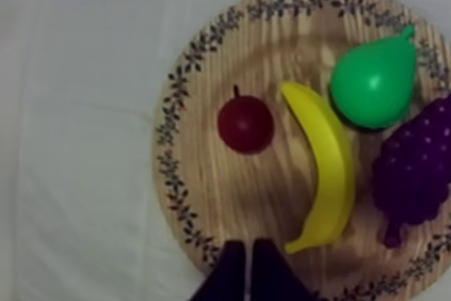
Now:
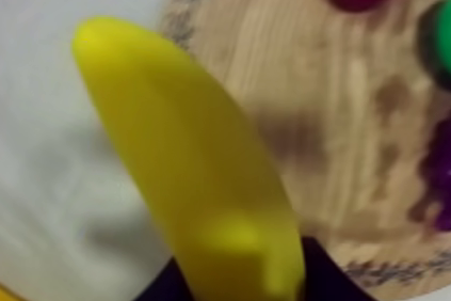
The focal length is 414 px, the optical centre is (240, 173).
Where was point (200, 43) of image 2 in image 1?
[183, 169]
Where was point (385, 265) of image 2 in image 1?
[372, 284]
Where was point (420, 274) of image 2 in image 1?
[404, 283]
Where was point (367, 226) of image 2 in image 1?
[347, 259]
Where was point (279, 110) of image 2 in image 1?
[252, 197]
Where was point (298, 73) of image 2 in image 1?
[255, 166]
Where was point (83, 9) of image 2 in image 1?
[102, 167]
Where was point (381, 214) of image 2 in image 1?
[355, 246]
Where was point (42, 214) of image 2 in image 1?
out of view
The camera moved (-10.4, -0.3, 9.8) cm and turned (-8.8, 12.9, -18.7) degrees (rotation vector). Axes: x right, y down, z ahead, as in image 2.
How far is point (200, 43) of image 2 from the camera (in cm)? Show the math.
Match in image 1: (183, 169)
Lens distortion: too large to triangulate
Depth by eye ≈ 28.8 cm
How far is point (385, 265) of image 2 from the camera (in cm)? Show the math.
Match in image 1: (372, 284)
Lens distortion: too large to triangulate
Depth by eye ≈ 30.2 cm
